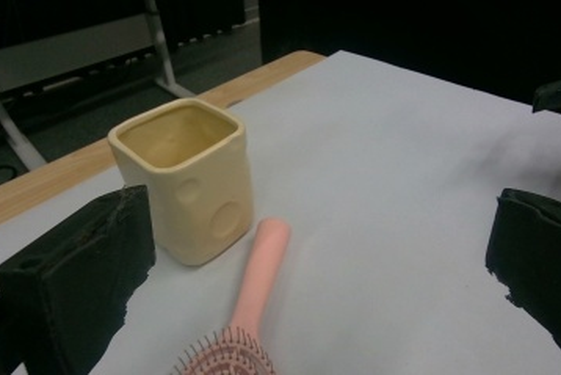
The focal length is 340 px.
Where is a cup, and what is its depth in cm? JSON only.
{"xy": [184, 178], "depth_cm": 22.4}
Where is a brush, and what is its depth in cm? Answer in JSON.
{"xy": [256, 287], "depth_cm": 25.1}
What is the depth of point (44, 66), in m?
1.408
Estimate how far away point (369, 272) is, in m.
0.288
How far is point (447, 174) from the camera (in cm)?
38.2
